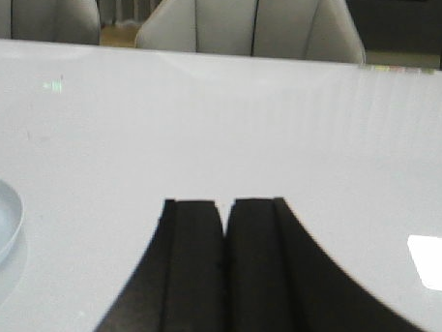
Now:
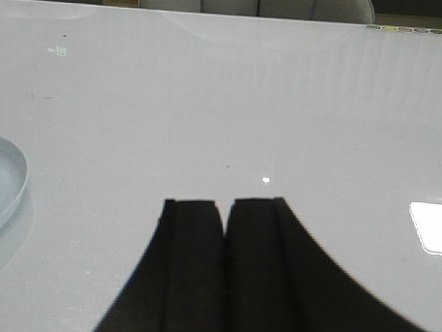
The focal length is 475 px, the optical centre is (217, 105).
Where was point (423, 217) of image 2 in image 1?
[421, 251]
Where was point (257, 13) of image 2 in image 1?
[251, 52]
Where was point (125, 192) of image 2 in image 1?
[120, 231]
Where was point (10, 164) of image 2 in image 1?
[5, 203]
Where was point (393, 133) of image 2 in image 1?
[387, 169]
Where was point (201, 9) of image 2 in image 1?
[196, 49]
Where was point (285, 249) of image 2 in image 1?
on the gripper
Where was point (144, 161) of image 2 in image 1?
[140, 199]
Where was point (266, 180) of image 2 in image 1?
hidden
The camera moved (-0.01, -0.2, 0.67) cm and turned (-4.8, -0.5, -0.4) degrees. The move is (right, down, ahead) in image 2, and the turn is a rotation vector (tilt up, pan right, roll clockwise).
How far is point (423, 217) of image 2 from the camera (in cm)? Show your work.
Same point in image 1: (421, 251)
Lens distortion: small
Corrected for the turn = (421, 251) rotated by (4.8, 0.5, 0.4) degrees = (421, 210)
Parallax in y = 210 - 217 = -7 px, too small to triangulate
Estimated depth ≈ 40.0 cm
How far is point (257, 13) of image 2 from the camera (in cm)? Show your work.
Same point in image 1: (251, 52)
Lens distortion: small
Corrected for the turn = (251, 52) rotated by (4.8, 0.5, 0.4) degrees = (256, 11)
Parallax in y = 11 - 13 = -2 px, too small to triangulate
Estimated depth ≈ 104.9 cm
